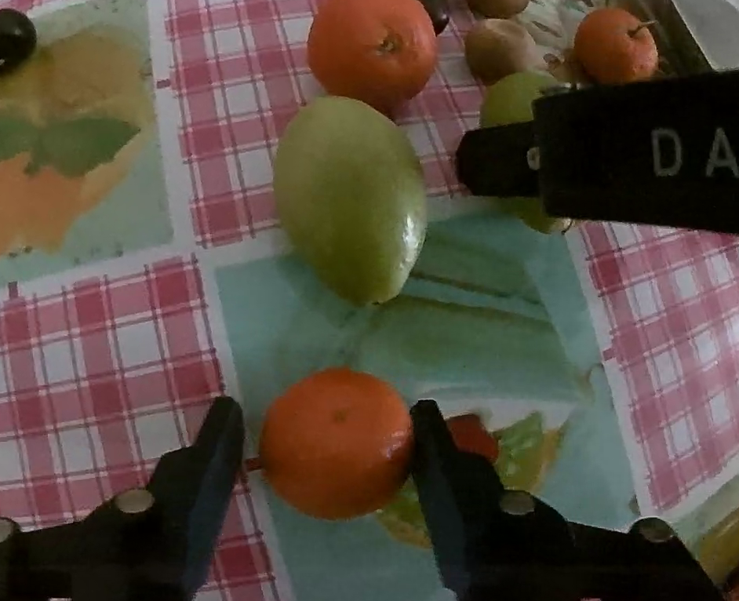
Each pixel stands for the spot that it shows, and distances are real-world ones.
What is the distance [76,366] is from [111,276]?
0.03 meters

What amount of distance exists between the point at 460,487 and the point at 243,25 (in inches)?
6.38

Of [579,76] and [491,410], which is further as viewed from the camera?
[579,76]

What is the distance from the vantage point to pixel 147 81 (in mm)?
140

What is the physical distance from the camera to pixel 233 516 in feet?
0.39

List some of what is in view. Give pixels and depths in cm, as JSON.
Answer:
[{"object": "small orange", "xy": [334, 441], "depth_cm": 10.0}, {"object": "checked tablecloth", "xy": [22, 390], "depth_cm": 11.4}]

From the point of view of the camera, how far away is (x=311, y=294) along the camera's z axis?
13.6 centimetres

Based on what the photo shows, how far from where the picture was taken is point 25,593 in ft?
0.17

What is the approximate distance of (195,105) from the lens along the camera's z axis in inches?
5.55

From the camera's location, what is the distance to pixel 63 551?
0.197ft

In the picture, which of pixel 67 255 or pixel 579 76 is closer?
pixel 67 255

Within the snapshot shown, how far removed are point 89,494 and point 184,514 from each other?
0.06 metres

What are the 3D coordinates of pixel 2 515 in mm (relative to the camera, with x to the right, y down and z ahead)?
(-108, 67, 103)

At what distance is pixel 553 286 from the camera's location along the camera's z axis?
0.15m

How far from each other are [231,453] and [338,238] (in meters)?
0.06

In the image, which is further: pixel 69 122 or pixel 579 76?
pixel 579 76

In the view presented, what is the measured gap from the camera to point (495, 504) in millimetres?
79

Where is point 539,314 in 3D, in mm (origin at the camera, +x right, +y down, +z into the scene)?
(55, 5, 148)
